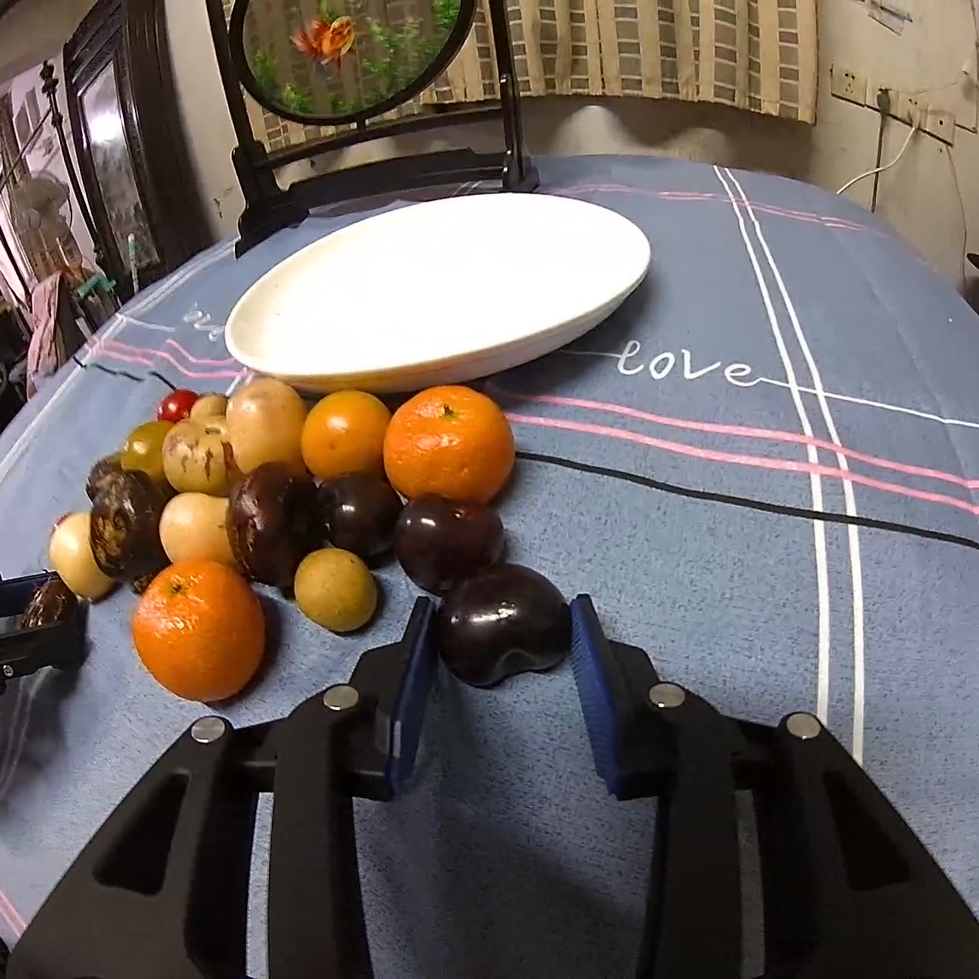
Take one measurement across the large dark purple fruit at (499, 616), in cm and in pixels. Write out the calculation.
Actual size ≈ 2.8 cm
Opposite edges: (485, 568), (516, 673)
Size in the image = sqrt((516 - 485)^2 + (673 - 568)^2) = 109 px
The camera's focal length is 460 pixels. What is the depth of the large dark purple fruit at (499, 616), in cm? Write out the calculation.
Depth = focal length * actual size / size in the image = 460 * 2.8 / 109 = 11.8 cm
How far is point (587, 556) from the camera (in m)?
0.140
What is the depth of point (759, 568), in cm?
12.6
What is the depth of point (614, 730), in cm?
7.0
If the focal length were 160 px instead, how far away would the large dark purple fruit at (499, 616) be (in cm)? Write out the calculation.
Depth = focal length * actual size / size in the image = 160 * 2.8 / 109 = 4.1 cm
